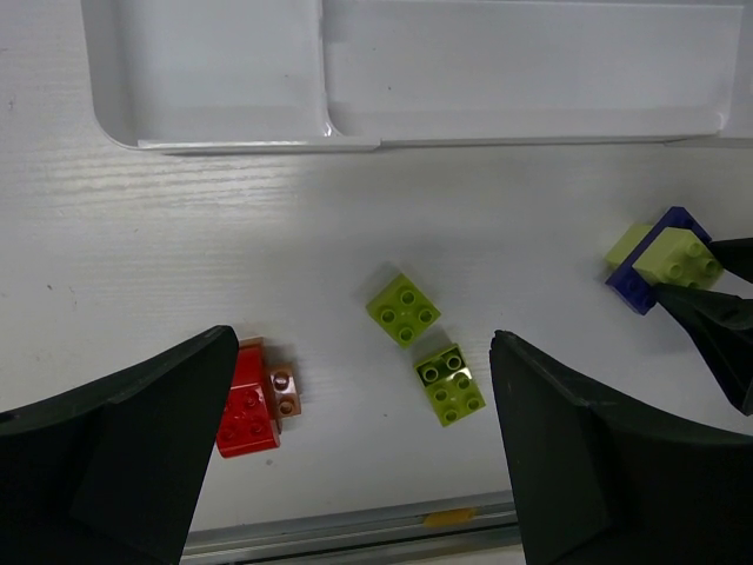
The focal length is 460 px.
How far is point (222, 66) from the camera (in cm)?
24.9
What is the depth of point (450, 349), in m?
0.28
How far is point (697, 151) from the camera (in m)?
0.30
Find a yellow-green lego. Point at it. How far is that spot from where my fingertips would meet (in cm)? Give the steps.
Where the fingertips would meet: pixel (357, 338), depth ≈ 14.9 cm
Yellow-green lego: pixel (678, 259), depth ≈ 26.1 cm
Forward = object depth − fingertip depth = 26.1 − 14.9 = 11.2 cm
Right of the fingertips ≈ 17.8 cm
Down from the fingertips ≈ -3.2 cm
Distance = √(forward² + right² + down²) = √(11.2² + 17.8² + (-3.2)²) = 21.3 cm
